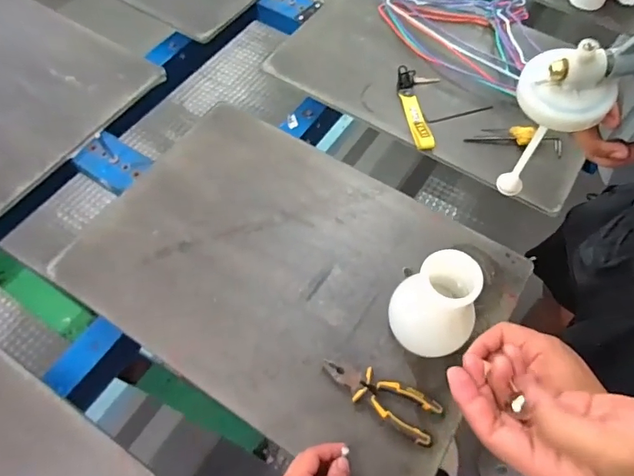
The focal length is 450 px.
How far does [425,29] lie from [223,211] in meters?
0.522

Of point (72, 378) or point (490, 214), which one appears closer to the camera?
point (72, 378)

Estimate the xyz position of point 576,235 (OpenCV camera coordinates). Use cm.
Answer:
(42.9, -0.4, 70.6)

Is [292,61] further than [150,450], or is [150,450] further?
[150,450]

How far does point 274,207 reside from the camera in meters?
0.704

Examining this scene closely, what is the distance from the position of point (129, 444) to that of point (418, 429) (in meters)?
1.043

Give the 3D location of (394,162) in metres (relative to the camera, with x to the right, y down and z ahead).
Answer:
(0.302, -0.292, 1.715)

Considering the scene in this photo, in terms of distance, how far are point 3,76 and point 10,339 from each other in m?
0.954

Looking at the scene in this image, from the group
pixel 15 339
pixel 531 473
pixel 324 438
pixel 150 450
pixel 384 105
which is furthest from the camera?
pixel 15 339

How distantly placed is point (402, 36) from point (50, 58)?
27.36 inches

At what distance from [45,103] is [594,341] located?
3.257ft

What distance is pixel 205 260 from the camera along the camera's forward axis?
66.8 centimetres

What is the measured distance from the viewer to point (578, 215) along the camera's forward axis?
27.75 inches

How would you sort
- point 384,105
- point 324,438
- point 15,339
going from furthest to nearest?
1. point 15,339
2. point 384,105
3. point 324,438

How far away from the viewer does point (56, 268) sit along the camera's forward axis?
0.677 metres

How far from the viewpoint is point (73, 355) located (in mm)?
673

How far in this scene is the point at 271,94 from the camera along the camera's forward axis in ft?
6.645

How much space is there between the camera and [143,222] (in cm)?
70.4

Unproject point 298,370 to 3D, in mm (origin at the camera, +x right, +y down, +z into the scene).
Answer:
(-24, 174, 586)

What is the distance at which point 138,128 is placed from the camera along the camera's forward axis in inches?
70.63

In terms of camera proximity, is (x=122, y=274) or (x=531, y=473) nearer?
(x=531, y=473)

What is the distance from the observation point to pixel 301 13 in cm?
94.7

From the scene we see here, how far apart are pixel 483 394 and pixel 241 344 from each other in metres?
0.378
